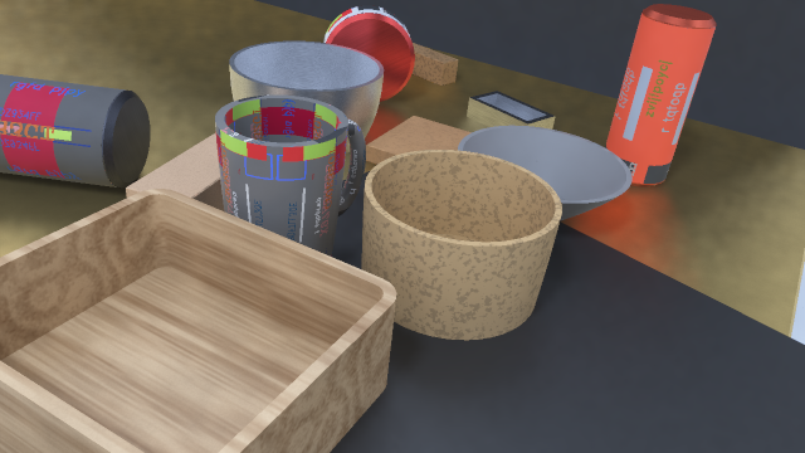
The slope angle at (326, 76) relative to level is 81°.
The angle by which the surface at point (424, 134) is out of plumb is 90°.
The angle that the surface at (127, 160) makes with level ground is 90°.
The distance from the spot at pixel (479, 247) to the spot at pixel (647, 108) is 25.5 cm.
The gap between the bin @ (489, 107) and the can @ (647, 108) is 6.2 cm.
